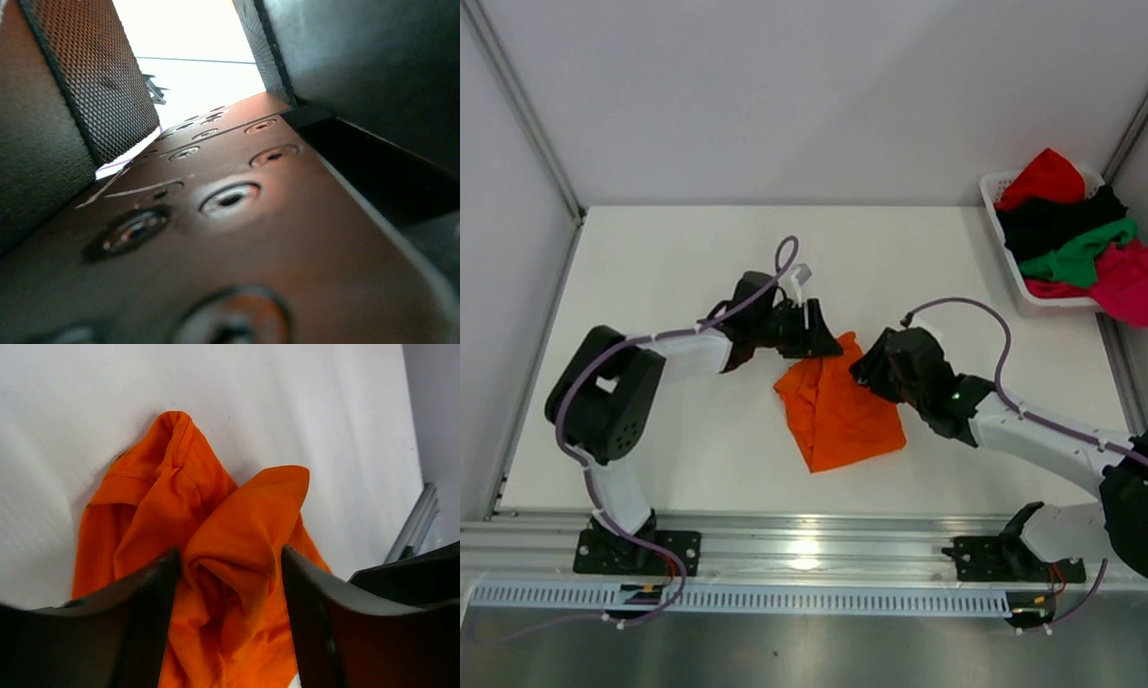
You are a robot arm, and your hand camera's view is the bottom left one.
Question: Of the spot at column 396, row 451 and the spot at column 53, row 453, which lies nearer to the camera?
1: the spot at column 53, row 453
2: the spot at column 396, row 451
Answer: 1

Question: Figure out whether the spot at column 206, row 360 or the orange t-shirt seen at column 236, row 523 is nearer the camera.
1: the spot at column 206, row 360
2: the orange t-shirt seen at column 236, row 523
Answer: 2

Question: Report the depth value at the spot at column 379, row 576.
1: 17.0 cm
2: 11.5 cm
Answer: 1

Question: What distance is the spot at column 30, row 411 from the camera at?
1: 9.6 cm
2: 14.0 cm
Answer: 2

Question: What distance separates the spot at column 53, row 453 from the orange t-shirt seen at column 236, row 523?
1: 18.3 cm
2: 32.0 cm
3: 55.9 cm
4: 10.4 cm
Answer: 4

